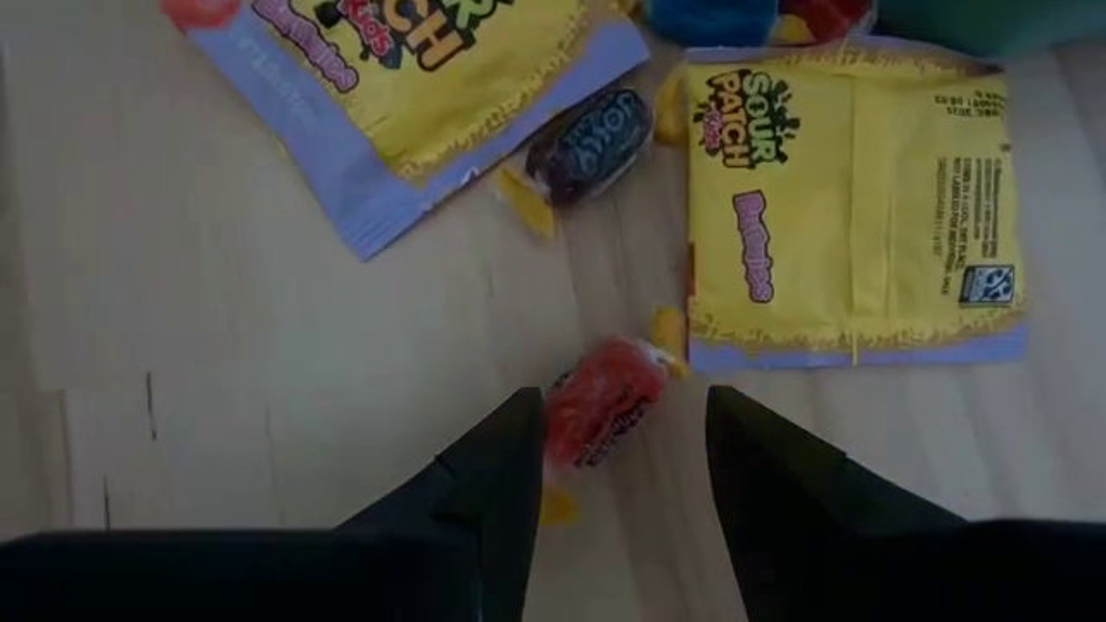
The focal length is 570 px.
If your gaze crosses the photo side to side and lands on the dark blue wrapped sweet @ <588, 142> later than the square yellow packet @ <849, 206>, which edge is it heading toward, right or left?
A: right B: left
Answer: B
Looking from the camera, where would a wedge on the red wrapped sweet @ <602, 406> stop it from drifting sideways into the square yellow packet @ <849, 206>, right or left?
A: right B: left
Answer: A
